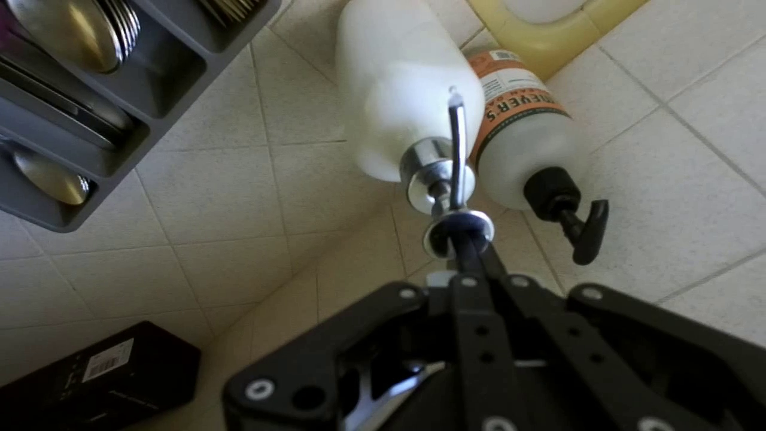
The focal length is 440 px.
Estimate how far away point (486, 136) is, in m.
0.268
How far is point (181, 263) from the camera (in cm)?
43.6
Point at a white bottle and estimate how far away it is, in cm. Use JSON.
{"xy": [403, 64], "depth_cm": 19.9}
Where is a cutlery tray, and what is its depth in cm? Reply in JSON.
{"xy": [198, 38], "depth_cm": 25.6}
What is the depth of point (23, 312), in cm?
44.8
